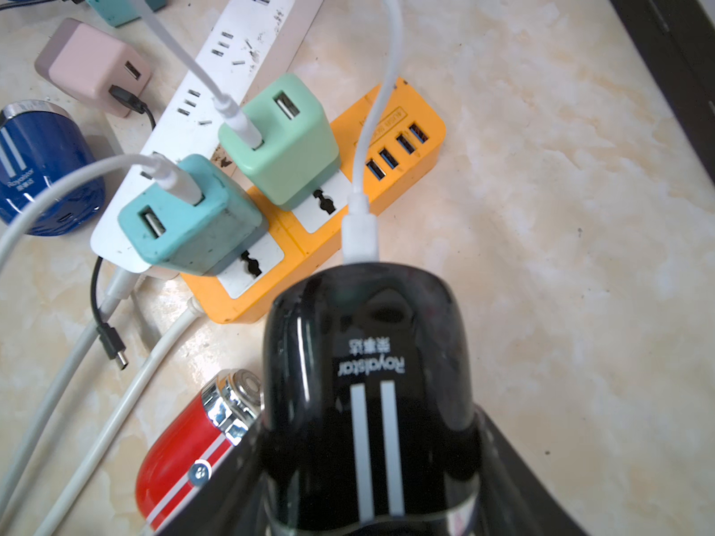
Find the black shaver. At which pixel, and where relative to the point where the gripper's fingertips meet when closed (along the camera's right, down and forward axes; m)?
[368,384], offset (-0.002, -0.024, -0.031)

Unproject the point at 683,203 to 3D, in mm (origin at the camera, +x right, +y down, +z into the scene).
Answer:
(208, -38, 181)

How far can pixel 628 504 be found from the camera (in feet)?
0.53

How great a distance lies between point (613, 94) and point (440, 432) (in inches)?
9.81

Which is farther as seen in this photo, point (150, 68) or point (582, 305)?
point (150, 68)

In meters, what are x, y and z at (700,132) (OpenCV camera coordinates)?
(0.222, -0.081, 0.181)

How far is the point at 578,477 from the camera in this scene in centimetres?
16.3

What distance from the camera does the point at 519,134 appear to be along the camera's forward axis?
0.635 feet

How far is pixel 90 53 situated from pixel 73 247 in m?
0.11

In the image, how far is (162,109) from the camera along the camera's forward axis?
21.0 centimetres

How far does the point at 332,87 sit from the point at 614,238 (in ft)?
0.67

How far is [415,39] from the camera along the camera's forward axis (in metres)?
0.21

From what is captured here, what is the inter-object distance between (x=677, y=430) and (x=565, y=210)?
5.12 inches

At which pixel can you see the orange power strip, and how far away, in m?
(396, 186), 0.167 m

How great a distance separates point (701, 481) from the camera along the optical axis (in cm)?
16.0

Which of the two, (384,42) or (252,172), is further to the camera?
(384,42)

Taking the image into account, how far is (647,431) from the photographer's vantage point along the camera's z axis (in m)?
0.16

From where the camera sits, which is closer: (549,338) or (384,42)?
(549,338)

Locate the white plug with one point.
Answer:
(360, 232)

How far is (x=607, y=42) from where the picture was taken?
0.655ft
